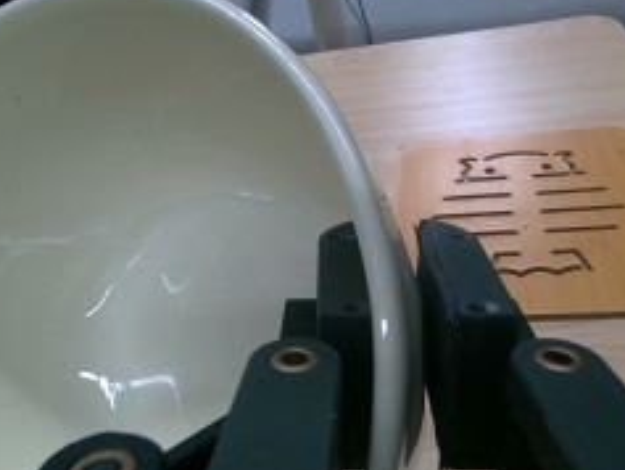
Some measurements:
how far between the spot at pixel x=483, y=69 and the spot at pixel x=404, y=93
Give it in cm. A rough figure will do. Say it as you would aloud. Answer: Six centimetres.
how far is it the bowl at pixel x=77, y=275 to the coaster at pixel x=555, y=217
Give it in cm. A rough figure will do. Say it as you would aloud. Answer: Twenty-two centimetres.
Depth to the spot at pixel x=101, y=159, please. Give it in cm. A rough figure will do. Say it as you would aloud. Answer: Seventeen centimetres.
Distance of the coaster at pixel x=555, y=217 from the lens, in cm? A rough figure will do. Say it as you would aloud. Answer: Twenty-eight centimetres.
